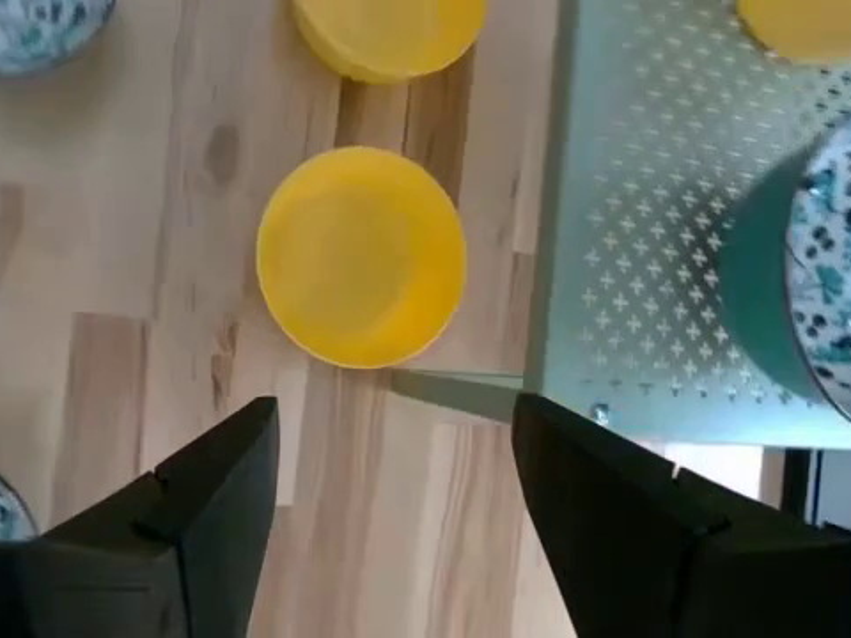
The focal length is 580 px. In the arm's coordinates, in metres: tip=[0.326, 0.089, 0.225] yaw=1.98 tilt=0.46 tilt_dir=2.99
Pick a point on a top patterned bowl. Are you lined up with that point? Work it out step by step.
Top patterned bowl: pixel (844, 266)
Where the gripper would land: (262, 362)
Error right in the picture: about 0.152 m
Error up in the picture: about 0.038 m
Picture right, in the arm's axes = (cos(yaw), sin(yaw)) = (cos(1.98), sin(1.98)) = (-0.398, 0.917)
Picture up, in the arm's axes = (-sin(yaw), cos(yaw)) = (-0.917, -0.398)
Move = error right * picture right + error up * picture up = 0.152 * (-0.398, 0.917) + 0.038 * (-0.917, -0.398) = (-0.095, 0.124) m
Target = tip + move = (0.326, 0.089) + (-0.095, 0.124) = (0.231, 0.213) m
Distance to move = sqrt((-0.095)^2 + 0.124^2) = 0.156 m
Lined up (within 0.02 m)? 0.156 >= 0.02, so no
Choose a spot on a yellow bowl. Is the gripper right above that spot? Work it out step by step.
Yellow bowl: pixel (360, 241)
Where the gripper would land: (262, 362)
Error right in the picture: about 0.060 m
Error up in the picture: about 0.074 m
Picture right, in the arm's axes = (cos(yaw), sin(yaw)) = (cos(1.98), sin(1.98)) = (-0.398, 0.917)
Picture up, in the arm's axes = (-sin(yaw), cos(yaw)) = (-0.917, -0.398)
Move = error right * picture right + error up * picture up = 0.060 * (-0.398, 0.917) + 0.074 * (-0.917, -0.398) = (-0.092, 0.026) m
Target = tip + move = (0.326, 0.089) + (-0.092, 0.026) = (0.234, 0.115) m
Distance to move = sqrt((-0.092)^2 + 0.026^2) = 0.096 m
Lined up (within 0.02 m)? 0.096 >= 0.02, so no
